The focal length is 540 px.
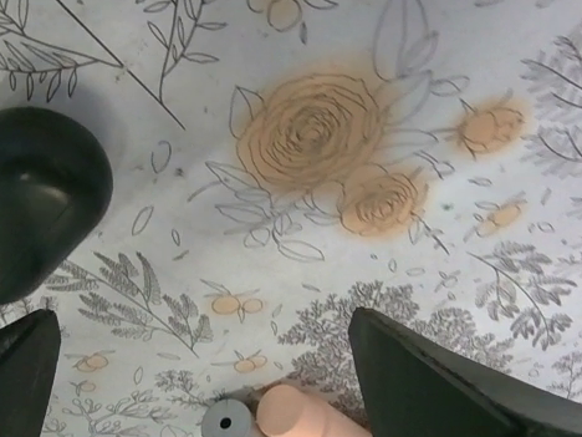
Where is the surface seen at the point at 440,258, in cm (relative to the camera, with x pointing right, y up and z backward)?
(5.6, -1.6, -21.6)

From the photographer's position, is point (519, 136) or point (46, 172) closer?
point (46, 172)

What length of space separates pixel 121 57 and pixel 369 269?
12.3 cm

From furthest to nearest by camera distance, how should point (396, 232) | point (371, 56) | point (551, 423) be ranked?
point (396, 232), point (371, 56), point (551, 423)

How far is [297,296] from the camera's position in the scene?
21.1cm

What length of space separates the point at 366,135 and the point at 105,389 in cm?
15.4

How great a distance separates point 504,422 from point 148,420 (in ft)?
0.704

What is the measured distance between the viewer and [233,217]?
0.567 ft

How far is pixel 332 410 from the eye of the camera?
26.1 cm

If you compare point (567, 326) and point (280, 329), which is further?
point (567, 326)

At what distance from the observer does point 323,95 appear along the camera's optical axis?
0.151 m

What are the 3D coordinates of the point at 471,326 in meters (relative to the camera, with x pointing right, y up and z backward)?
(0.082, -0.050, -0.260)

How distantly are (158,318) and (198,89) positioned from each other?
97 mm

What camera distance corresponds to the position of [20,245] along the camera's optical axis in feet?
0.417

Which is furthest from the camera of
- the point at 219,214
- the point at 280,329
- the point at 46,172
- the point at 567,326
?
the point at 567,326

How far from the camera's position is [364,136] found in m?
0.165

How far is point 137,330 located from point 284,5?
0.428 feet

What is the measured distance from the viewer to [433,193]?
19.0 centimetres

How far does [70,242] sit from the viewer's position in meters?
0.134

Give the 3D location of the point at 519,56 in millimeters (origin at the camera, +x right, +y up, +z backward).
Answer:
(61, 44, -160)

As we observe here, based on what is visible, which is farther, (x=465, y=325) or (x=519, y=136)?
(x=465, y=325)

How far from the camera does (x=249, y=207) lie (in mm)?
172

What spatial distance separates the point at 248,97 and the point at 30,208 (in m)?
0.063
